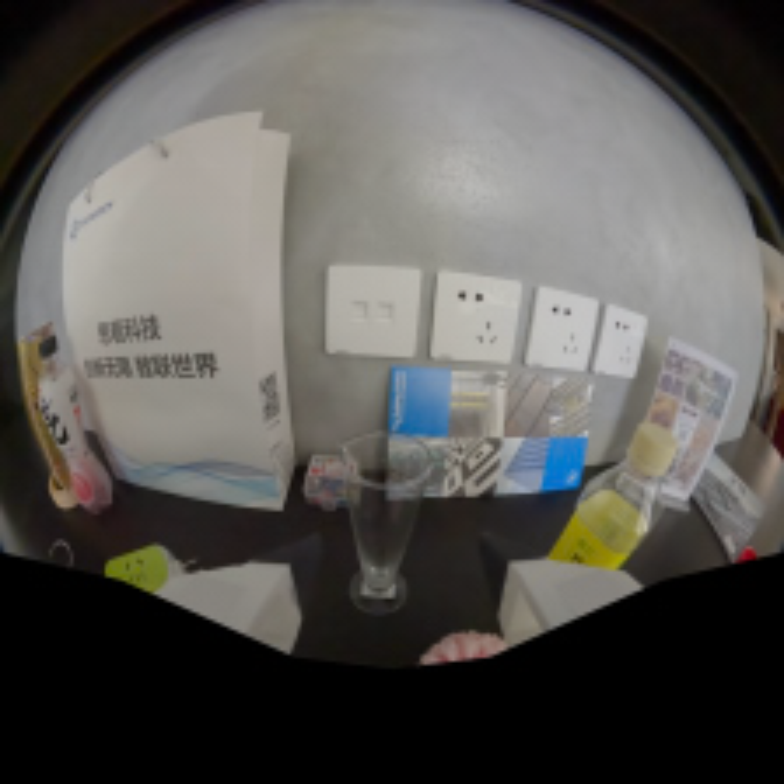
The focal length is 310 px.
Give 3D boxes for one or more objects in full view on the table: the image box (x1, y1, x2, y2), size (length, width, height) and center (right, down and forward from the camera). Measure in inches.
clear glass vase: [343, 430, 434, 616], [1.7, 1.4, 5.5], [-0.2, 3.9, 7.0] in

